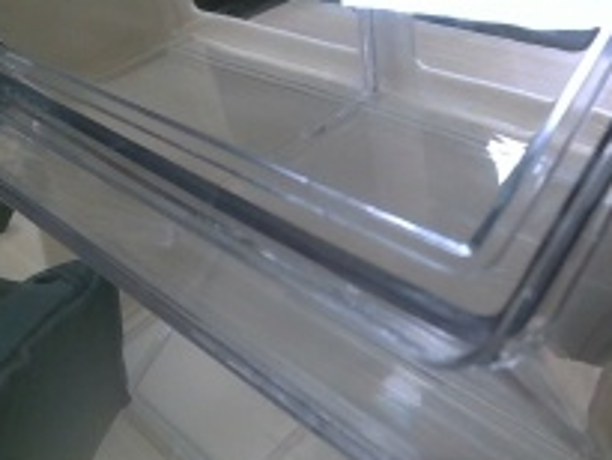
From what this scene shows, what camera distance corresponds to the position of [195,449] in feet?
0.945

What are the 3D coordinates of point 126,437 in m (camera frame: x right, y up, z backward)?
(-0.082, -0.096, -0.301)

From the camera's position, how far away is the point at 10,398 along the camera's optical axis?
0.226 ft

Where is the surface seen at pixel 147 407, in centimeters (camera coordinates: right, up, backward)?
(-7.5, -8.4, -31.1)

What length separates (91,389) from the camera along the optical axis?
8.7 cm

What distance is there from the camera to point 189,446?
0.290m

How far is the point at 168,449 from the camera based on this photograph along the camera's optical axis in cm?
29.1

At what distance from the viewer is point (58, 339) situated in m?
0.077

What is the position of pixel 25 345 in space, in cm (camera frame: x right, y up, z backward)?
(-3.1, -1.3, -7.2)

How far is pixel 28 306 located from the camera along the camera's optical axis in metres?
0.080

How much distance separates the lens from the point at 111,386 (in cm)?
9.3

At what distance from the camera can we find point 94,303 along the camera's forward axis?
0.281ft
